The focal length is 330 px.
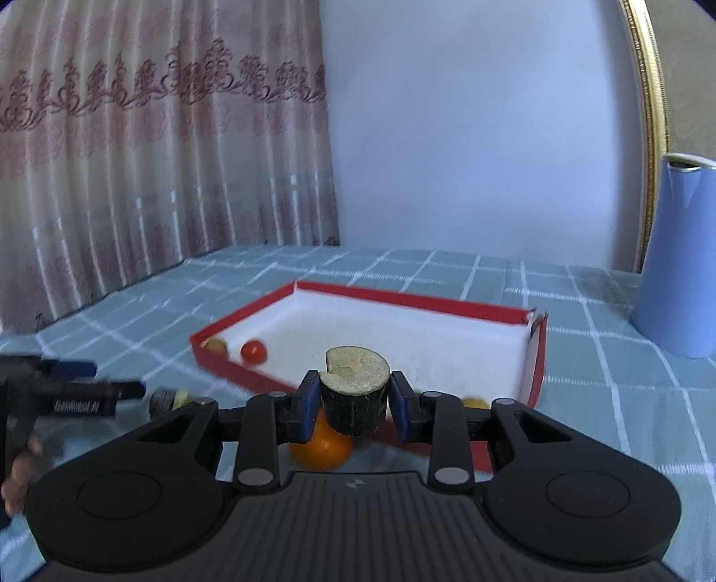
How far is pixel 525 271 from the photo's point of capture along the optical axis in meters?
0.533

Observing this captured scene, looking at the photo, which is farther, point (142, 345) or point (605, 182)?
point (605, 182)

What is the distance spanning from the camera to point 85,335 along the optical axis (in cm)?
40.1

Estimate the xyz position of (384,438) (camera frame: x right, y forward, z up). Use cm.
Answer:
(2.1, 21.6, -9.7)

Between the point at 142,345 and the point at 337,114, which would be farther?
the point at 337,114

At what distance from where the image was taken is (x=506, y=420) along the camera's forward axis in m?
0.074

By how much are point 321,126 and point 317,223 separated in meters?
0.440

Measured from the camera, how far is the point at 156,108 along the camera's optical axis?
0.824 m

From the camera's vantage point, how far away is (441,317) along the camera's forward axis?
365 millimetres

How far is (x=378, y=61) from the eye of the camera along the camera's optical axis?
1060 mm

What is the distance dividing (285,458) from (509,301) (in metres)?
0.352

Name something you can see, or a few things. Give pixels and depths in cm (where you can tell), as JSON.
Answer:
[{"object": "orange", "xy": [320, 446], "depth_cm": 19.3}, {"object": "blue jug", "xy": [680, 255]}, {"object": "red tray", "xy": [539, 354], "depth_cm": 25.5}, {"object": "red tomato", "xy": [254, 352], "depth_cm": 31.6}, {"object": "small yellowish fruit", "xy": [215, 346]}, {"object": "dark cylindrical fruit chunk", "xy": [355, 394], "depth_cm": 11.5}]

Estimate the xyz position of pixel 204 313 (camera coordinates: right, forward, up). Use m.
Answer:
(-0.218, 0.455, -0.024)

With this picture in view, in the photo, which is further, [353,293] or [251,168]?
[251,168]

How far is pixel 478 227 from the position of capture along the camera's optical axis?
106.4cm

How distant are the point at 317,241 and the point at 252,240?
38.7 centimetres

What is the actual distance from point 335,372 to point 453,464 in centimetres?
7.0

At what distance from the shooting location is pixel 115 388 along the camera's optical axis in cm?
20.1
